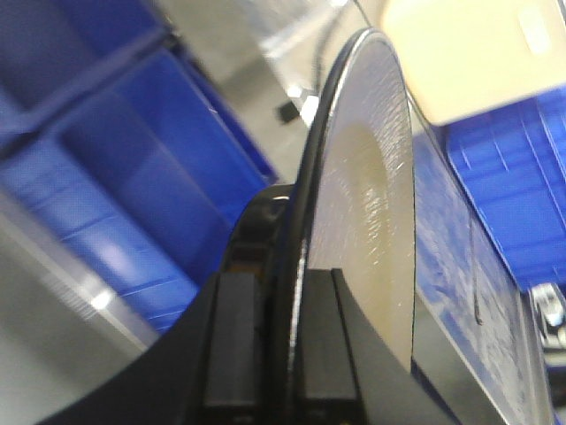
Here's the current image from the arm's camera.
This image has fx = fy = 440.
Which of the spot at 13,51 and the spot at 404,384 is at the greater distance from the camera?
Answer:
The spot at 13,51 is further away.
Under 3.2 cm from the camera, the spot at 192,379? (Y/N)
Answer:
N
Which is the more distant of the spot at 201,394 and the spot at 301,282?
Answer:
Looks like the spot at 301,282.
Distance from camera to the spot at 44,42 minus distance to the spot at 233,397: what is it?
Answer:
76.5 cm more distance.
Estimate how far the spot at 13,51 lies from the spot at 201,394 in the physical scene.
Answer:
My estimate is 89.7 cm.
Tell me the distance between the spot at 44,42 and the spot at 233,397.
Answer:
About 93.5 cm, straight-line.
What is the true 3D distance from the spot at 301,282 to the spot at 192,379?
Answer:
They're about 3.0 cm apart.
